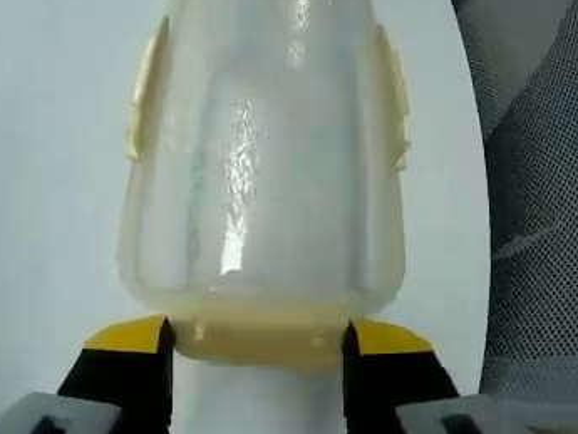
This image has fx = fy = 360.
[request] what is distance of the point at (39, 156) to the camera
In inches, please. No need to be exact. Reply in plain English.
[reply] It's 9 in away.
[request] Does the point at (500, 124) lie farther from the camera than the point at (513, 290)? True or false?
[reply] True
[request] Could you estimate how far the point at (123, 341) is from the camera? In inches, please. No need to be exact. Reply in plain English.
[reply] Roughly 4 in.
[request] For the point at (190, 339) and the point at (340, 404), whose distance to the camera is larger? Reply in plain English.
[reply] Farther: the point at (340, 404)
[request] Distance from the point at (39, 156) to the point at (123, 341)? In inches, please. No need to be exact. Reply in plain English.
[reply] roughly 9 in
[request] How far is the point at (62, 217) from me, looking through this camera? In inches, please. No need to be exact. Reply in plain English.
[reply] Somewhere near 9 in.
